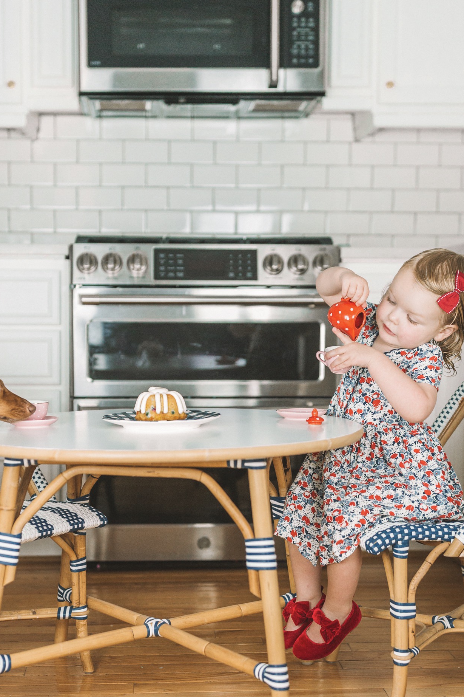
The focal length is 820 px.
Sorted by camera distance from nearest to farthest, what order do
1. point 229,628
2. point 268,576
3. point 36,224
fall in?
point 268,576 < point 229,628 < point 36,224

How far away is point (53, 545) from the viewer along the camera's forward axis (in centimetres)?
287

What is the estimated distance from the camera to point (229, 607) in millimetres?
1751

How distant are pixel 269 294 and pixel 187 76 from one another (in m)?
0.86

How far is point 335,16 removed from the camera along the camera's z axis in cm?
315

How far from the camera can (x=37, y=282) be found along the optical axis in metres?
2.84

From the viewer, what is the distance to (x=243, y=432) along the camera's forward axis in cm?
158

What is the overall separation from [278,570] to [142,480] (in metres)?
0.59

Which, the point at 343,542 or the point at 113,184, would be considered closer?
the point at 343,542

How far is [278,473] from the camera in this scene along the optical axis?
2106mm

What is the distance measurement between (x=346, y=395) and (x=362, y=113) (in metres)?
1.76

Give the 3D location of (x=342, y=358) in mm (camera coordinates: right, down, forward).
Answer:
(229, 21, 1701)

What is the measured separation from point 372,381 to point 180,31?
1730 millimetres

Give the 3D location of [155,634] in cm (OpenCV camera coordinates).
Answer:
(-16, 59, 164)

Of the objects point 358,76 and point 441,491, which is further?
point 358,76

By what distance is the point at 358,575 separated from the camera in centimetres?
172

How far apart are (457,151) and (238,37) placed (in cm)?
110

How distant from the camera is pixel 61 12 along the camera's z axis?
10.1ft

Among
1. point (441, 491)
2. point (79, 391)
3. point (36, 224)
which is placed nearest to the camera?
point (441, 491)

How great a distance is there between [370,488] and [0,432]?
31.1 inches

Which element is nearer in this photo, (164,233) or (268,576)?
(268,576)

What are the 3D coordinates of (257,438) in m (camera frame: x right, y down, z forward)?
(0.05, 0.17, 1.50)

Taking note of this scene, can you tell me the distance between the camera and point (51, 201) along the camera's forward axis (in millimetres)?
3431
